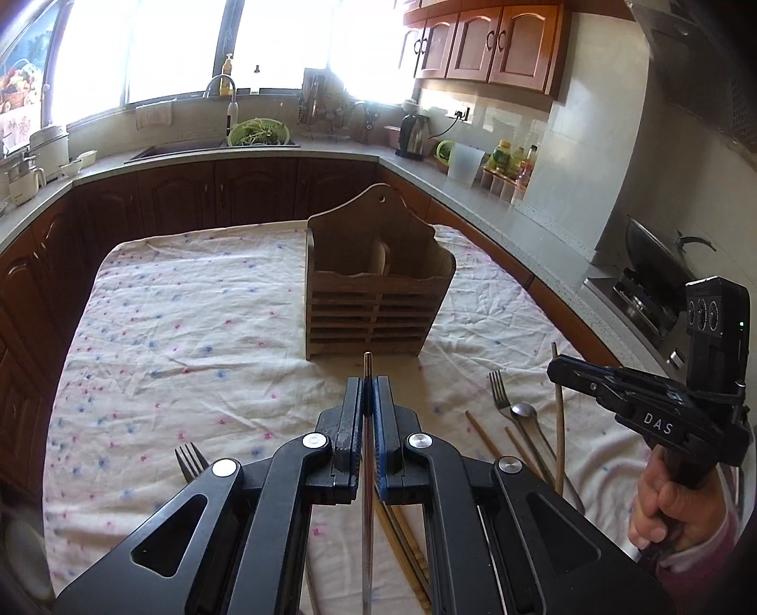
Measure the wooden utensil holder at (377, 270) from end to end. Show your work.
Actual size ≈ 18.8 cm
Edges: (379, 183), (381, 352)
Size in the image = √((381 − 379)² + (352 − 183)²) = 169 px
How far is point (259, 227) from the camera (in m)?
0.507
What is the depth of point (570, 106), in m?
0.590
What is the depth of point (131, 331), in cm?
29.2
